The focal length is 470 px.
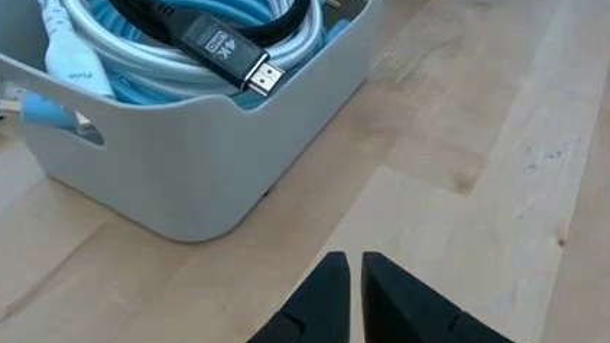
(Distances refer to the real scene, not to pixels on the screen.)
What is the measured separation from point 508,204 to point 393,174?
55 millimetres

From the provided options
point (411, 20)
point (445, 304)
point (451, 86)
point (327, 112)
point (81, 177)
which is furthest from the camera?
point (411, 20)

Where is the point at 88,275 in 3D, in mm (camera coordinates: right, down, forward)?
(-89, 43, 192)

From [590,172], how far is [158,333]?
216 mm

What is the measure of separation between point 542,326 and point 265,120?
5.20 inches

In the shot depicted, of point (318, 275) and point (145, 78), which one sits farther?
point (145, 78)

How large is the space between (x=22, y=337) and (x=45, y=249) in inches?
1.64

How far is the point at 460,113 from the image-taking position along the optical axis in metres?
0.270

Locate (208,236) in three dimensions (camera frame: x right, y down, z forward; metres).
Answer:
(-0.042, 0.028, 0.202)

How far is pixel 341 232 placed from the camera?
0.680 ft

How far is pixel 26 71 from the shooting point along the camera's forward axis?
0.506ft

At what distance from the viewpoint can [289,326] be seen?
0.069 metres

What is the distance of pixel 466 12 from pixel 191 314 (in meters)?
0.304

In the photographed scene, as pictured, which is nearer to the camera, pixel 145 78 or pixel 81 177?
pixel 145 78

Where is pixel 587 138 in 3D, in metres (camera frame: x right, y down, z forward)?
(0.154, -0.018, 0.253)

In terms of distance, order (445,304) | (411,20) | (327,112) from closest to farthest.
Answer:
1. (445,304)
2. (327,112)
3. (411,20)

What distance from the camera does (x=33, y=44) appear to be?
201 millimetres

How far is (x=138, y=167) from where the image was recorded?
171 millimetres

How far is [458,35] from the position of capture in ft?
1.099

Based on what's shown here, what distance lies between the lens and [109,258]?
198 mm

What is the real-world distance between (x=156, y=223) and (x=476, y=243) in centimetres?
13.8

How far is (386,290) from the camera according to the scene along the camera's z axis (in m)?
0.084

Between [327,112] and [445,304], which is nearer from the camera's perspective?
[445,304]
